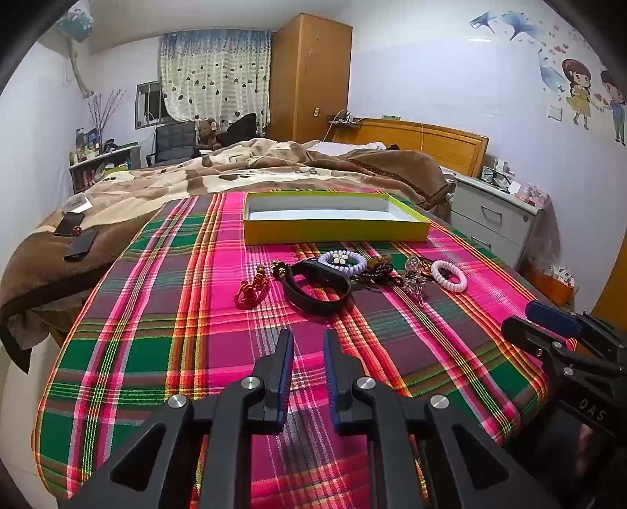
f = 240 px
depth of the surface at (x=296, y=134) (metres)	1.922
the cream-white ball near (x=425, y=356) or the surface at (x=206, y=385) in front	Not visible
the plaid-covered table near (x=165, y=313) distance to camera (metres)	0.185
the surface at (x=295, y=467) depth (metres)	0.097
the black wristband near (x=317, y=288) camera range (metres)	0.235
